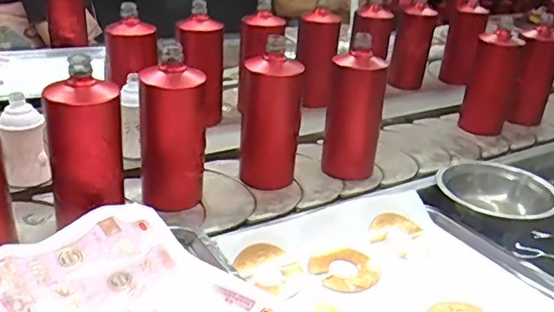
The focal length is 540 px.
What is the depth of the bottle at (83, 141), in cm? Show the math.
Opposite edges: (75, 53), (93, 209)
True size ≈ 18.2 cm
Apparent size = √((93 − 75)² + (209 − 53)²) = 157 px
Depth = focal length × true size / apparent size = 540 × 18.2 / 157 = 62.6 cm
